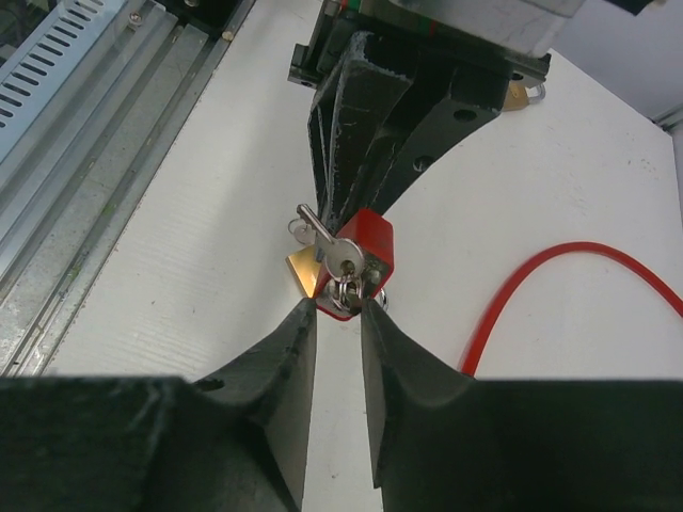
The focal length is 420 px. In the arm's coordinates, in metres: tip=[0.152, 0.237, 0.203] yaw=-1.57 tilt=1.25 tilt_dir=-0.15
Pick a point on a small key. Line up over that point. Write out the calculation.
Small key: at (345, 260)
Where the gripper would land: (339, 308)
Gap right in the picture ≈ -0.001 m
Gap up in the picture ≈ 0.015 m
Picture right, in the arm's axes = (cos(yaw), sin(yaw)) = (cos(-1.57), sin(-1.57)) = (0.001, -1.000)
Picture up, in the arm's axes = (-sin(yaw), cos(yaw)) = (1.000, 0.001)
Move = gap right × picture right + gap up × picture up = -0.001 × (0.001, -1.000) + 0.015 × (1.000, 0.001) = (0.015, 0.001) m
New position = tip + move = (0.152, 0.237) + (0.015, 0.001) = (0.167, 0.238) m
Distance to move = √(0.015² + 0.001²) = 0.015 m
Lined up to begin with (within 0.02 m)? 0.015 < 0.02, so yes
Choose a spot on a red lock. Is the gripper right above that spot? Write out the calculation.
Red lock: at (368, 229)
Where the gripper would land: (339, 308)
Gap right in the picture ≈ 0.010 m
Gap up in the picture ≈ 0.031 m
Picture right, in the arm's axes = (cos(yaw), sin(yaw)) = (cos(-1.57), sin(-1.57)) = (0.001, -1.000)
Picture up, in the arm's axes = (-sin(yaw), cos(yaw)) = (1.000, 0.001)
Move = gap right × picture right + gap up × picture up = 0.010 × (0.001, -1.000) + 0.031 × (1.000, 0.001) = (0.031, -0.010) m
New position = tip + move = (0.152, 0.237) + (0.031, -0.010) = (0.183, 0.227) m
Distance to move = √(0.031² + (-0.010)²) = 0.033 m
Lined up (within 0.02 m)? 0.033 ≥ 0.02, so no
